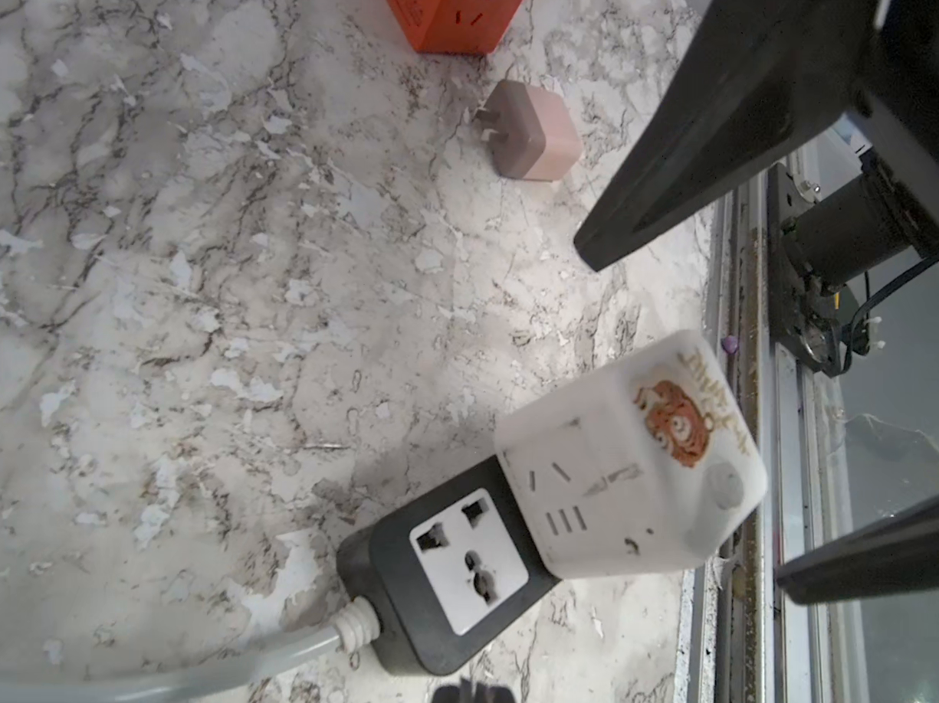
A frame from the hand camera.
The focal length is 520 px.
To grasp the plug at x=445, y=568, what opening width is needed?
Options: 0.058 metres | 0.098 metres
0.058 metres
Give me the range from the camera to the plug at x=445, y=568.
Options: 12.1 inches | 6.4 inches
6.4 inches
